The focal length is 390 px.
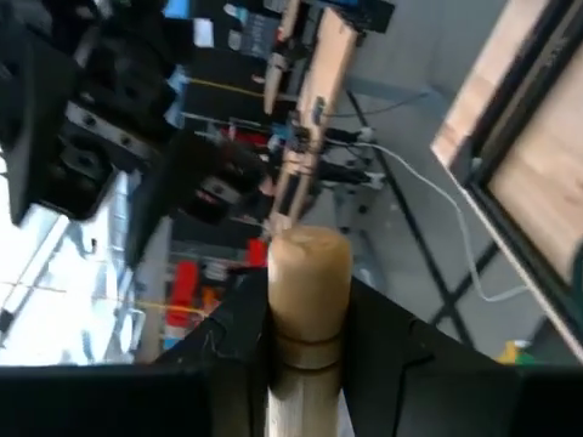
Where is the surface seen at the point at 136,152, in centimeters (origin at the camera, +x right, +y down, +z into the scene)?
(-8.6, -3.7, 21.3)

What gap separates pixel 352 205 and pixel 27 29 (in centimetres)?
329.4

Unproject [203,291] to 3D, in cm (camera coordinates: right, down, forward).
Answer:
(-62.8, 52.1, 275.0)

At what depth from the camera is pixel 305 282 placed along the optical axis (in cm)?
7.7

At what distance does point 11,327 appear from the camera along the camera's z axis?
284.5cm

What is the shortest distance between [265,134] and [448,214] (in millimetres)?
3201

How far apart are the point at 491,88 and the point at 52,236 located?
3924 mm

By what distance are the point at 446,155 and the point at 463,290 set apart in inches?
55.08

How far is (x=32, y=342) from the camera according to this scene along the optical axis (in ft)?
10.102

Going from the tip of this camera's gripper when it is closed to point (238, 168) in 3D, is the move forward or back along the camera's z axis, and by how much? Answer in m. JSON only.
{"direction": "forward", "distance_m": 0.134}

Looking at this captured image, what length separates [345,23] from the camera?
5.869 feet

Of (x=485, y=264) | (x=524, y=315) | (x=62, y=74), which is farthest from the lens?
(x=485, y=264)

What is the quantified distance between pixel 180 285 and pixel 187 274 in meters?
0.109

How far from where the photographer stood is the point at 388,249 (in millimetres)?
2707

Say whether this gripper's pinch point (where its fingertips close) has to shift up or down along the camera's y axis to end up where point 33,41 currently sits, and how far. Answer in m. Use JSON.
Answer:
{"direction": "up", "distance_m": 0.093}

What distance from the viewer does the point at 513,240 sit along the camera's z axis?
50.6cm

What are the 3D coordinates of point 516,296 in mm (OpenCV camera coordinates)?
(884, 309, 1595)

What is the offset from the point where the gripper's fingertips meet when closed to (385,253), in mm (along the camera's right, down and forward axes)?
(631, 215, 2605)

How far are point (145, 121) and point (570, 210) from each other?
0.456 metres

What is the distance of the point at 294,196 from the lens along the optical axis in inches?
83.21

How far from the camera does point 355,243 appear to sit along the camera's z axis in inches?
123.53

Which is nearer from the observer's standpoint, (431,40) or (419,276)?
(419,276)

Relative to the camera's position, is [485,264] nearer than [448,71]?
Yes

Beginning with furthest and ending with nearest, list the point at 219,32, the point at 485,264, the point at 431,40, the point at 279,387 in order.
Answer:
the point at 219,32
the point at 431,40
the point at 485,264
the point at 279,387

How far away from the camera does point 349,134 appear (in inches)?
127.33

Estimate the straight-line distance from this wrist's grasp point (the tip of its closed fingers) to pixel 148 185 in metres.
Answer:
0.103

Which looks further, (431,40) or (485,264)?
(431,40)
